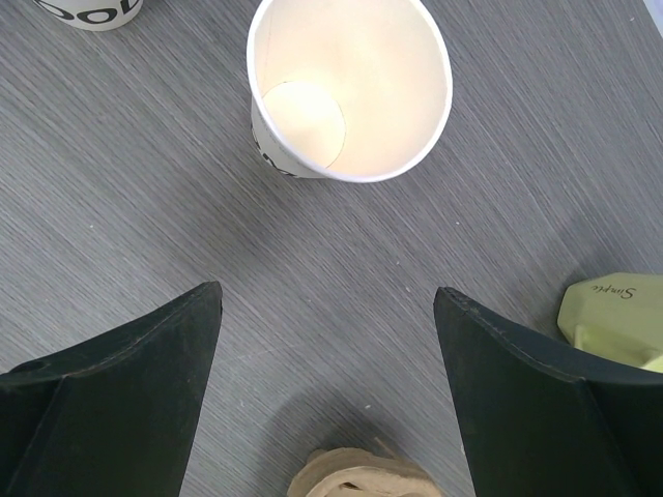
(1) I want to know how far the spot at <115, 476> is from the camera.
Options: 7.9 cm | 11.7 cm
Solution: 7.9 cm
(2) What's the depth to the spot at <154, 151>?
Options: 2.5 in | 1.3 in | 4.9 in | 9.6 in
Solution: 9.6 in
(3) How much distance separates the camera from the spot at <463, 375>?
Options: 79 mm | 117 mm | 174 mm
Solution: 117 mm
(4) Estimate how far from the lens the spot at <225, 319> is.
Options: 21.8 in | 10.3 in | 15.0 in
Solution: 10.3 in
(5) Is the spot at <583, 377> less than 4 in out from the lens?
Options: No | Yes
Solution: Yes
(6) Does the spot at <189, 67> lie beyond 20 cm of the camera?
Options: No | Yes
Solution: Yes
